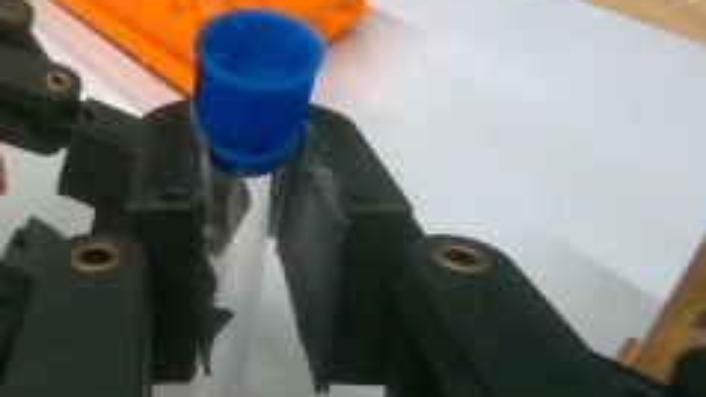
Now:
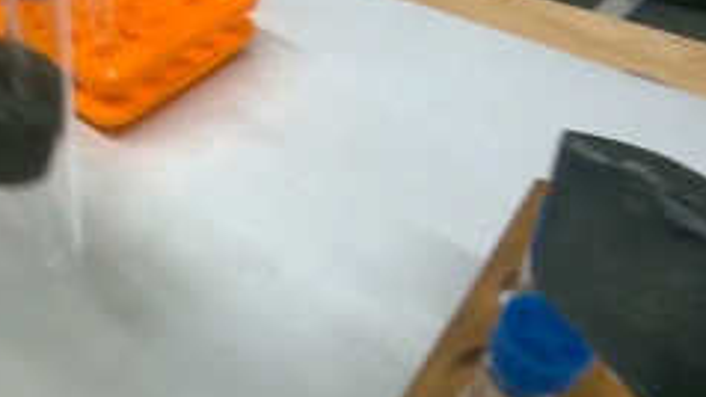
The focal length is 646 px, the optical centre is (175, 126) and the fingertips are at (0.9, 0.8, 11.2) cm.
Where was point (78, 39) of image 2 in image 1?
[180, 9]
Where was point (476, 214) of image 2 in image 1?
[624, 230]
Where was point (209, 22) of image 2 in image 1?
out of view
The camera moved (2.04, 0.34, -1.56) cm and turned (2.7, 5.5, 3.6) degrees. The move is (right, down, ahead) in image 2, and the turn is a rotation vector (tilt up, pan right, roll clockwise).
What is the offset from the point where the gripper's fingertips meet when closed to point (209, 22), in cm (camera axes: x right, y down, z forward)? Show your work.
Same point in image 1: out of view, so can't triangulate
Estimated depth ≈ 35.4 cm
Right of the camera = (x − centre x) × depth ÷ focal length = (209 − 175) × 35.4 ÷ 646 = 1.9 cm
Down from the camera = (y − centre y) × depth ÷ focal length = (22 − 126) × 35.4 ÷ 646 = -5.7 cm
From the fingertips = (right, down, depth) − fingertips = (1.9, -5.7, 35.4) − (0.9, 0.8, 11.2) = (1.0, -6.5, 24.2) cm
Would the fingertips close on that exact spot? no
